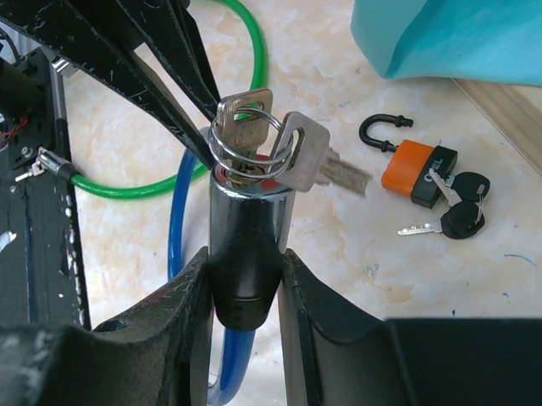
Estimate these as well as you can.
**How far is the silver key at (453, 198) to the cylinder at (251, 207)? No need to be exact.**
About 0.21 m apart.

